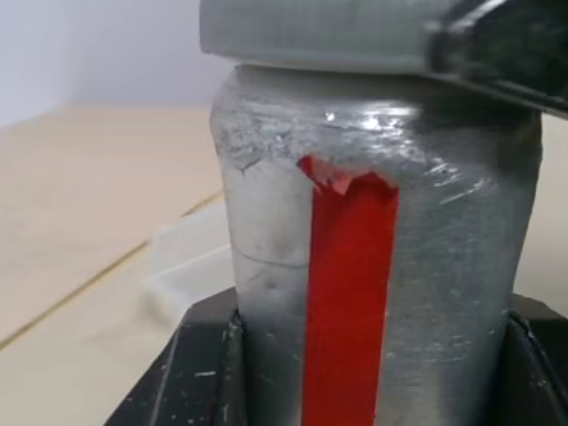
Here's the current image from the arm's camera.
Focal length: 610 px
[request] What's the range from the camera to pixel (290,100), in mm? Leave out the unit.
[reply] 67
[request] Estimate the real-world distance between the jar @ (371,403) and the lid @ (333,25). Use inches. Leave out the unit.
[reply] 1.7
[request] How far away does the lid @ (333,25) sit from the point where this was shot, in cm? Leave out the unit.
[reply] 6.2
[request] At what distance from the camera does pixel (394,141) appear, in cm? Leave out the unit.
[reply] 6.3
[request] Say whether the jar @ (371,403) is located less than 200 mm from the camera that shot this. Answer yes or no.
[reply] yes
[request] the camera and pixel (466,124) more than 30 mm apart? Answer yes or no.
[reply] yes
